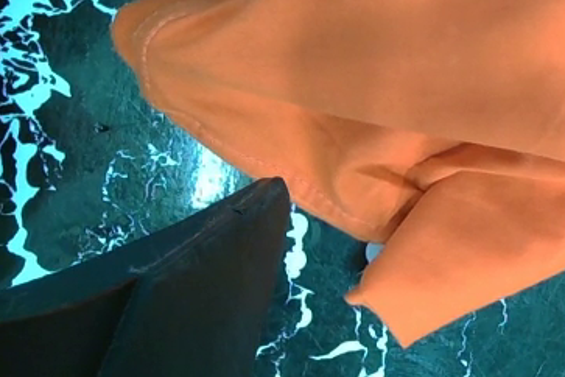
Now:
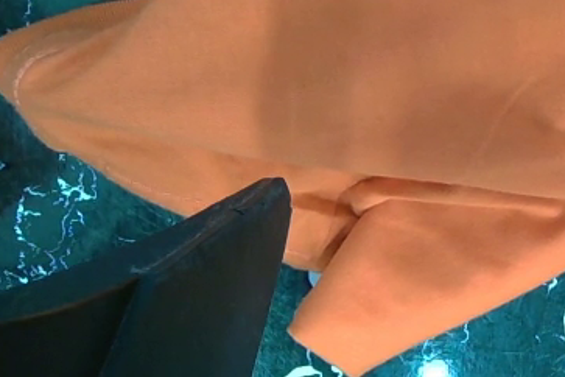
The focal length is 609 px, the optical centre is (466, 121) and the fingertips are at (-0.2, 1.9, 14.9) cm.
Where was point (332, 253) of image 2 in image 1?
[396, 224]
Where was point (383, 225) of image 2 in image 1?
[450, 196]
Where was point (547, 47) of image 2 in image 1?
out of view
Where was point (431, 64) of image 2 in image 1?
[517, 46]
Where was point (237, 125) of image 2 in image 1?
[345, 88]
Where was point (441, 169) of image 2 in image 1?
[519, 137]
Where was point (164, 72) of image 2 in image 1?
[285, 37]
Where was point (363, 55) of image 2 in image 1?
[460, 33]
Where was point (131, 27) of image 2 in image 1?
out of view
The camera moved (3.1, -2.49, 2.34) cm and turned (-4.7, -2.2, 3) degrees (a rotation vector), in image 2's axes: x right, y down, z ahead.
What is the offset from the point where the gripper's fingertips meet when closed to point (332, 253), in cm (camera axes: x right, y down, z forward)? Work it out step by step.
Match in image 1: (396, 224)
Lens distortion: small
Corrected for the turn = (396, 224) rotated by (4.7, 2.2, -3) degrees = (424, 176)
Shift in x = 424 - 332 = 92 px
Pixels from centre = 424 - 466 = -42 px
Depth = (focal length * move right - pixels from centre * move ahead) / shift = (609 * 3.1 - (-42) * 2.34) / 92 = (1887.9 - (-98.28)) / 92 = 1986.18 / 92 = 21.6 cm
Right of the camera = (x - centre x) * depth / focal length = (332 - 466) * 21.6 / 609 = -4.8 cm
Down from the camera = (y - centre y) * depth / focal length = (253 - 121) * 21.6 / 609 = 4.7 cm
Offset = (right, down, depth) - fingertips = (-4.8, 4.7, 21.6) - (-0.2, 1.9, 14.9) = (-4.6, 2.8, 6.7) cm
Between the fingers? no
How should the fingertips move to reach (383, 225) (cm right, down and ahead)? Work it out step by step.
Match in image 1: (450, 196)
Lens distortion: small
Corrected for the turn = (450, 196) rotated by (4.7, 2.2, -3) degrees = (476, 146)
Shift in x = 476 - 383 = 93 px
Pixels from centre = 476 - 466 = 10 px
Depth = (focal length * move right - pixels from centre * move ahead) / shift = (609 * 3.1 - 10 * 2.34) / 93 = (1887.9 - 23.4) / 93 = 1864.5 / 93 = 20.0 cm
Right of the camera = (x - centre x) * depth / focal length = (383 - 466) * 20.0 / 609 = -2.7 cm
Down from the camera = (y - centre y) * depth / focal length = (225 - 121) * 20.0 / 609 = 3.4 cm
Offset = (right, down, depth) - fingertips = (-2.7, 3.4, 20.0) - (-0.2, 1.9, 14.9) = (-2.5, 1.5, 5.1) cm
Between the fingers? no
